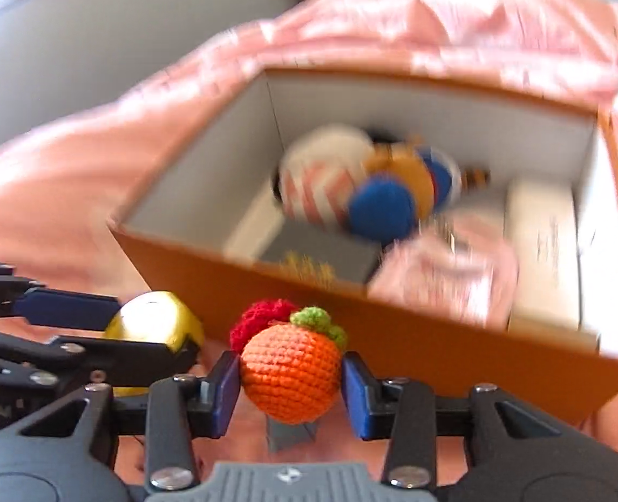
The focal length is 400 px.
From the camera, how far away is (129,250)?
0.237 m

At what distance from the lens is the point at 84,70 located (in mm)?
1173

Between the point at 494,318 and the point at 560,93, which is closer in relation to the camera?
the point at 494,318

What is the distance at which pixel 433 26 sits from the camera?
0.574 meters

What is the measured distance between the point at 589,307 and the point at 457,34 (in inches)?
20.40

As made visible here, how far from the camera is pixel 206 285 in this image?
228mm

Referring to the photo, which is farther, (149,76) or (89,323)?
(149,76)

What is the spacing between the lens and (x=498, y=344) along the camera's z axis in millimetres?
159

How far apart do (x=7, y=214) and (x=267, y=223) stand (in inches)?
9.00

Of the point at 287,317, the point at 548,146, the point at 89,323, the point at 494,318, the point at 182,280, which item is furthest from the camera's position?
the point at 548,146

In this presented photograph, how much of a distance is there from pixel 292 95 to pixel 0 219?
279 mm

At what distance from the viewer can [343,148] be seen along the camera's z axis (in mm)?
315

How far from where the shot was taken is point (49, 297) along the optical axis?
0.550ft

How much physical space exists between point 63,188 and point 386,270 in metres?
0.262

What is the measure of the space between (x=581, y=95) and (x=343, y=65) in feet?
0.946

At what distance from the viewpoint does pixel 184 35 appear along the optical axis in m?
1.461

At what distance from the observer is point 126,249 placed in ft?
0.777

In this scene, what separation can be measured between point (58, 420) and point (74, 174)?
0.290m

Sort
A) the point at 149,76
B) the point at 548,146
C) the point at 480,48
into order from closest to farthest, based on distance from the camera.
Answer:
the point at 548,146, the point at 480,48, the point at 149,76

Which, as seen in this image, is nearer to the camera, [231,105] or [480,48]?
[231,105]

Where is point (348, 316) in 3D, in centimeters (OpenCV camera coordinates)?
(1.9, 3.1, 18.8)

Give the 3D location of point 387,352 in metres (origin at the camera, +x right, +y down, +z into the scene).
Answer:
(0.040, 0.051, 0.196)

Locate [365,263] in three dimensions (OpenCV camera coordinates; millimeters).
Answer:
(35, 7, 251)
